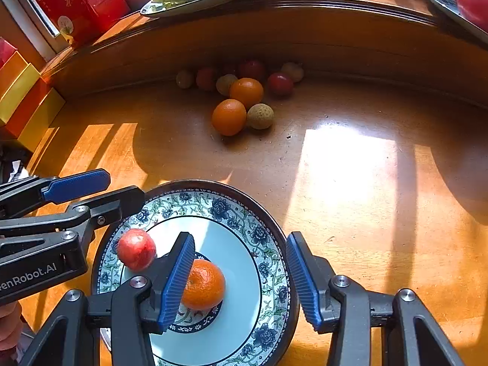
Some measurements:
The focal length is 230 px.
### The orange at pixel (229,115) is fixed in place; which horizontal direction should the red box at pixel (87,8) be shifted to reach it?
right

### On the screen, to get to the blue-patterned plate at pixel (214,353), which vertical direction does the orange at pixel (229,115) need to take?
down

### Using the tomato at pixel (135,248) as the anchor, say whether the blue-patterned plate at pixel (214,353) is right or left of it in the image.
right

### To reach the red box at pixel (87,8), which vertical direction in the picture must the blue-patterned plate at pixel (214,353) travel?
up

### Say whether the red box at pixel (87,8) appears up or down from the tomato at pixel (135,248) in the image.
up

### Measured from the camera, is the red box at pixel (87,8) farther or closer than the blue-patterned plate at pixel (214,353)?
farther

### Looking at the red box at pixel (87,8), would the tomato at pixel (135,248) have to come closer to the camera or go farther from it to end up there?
farther

